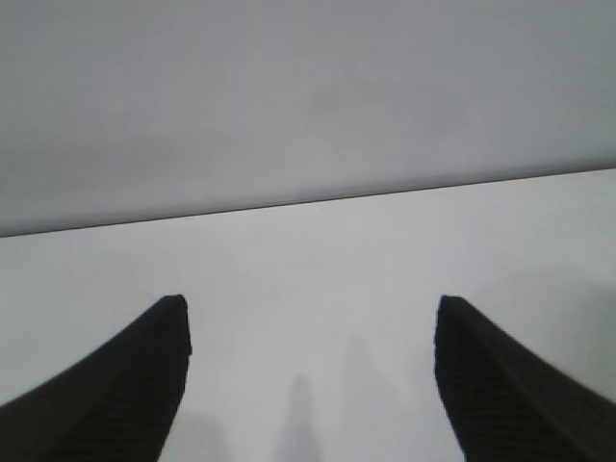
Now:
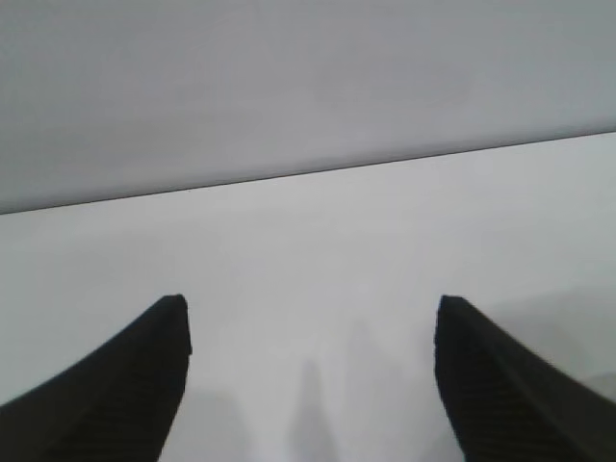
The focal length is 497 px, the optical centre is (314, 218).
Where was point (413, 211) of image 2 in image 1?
[409, 242]
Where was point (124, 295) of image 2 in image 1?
[120, 320]
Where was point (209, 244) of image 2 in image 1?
[206, 271]
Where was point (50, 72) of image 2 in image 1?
[57, 100]
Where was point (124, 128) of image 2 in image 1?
[127, 155]
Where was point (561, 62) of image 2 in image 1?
[555, 100]
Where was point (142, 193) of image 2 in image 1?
[142, 219]
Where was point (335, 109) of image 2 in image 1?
[334, 140]
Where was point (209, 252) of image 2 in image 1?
[206, 279]
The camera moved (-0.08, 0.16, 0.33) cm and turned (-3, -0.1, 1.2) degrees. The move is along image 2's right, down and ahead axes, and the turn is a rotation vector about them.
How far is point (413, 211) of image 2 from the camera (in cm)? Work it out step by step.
Match in image 1: (409, 242)
Lens distortion: small
Without the rotation = (409, 242) rotated by (3, 0.1, -1.2) degrees = (410, 214)
Parallax in x = 410 - 413 = -3 px, too small to triangulate
Depth by eye: about 33.4 cm
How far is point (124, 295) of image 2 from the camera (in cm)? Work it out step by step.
Match in image 1: (120, 320)
Lens distortion: small
Without the rotation = (120, 320) rotated by (3, 0.1, -1.2) degrees = (125, 297)
Parallax in y = 297 - 295 = 2 px, too small to triangulate
Depth by eye: about 28.4 cm
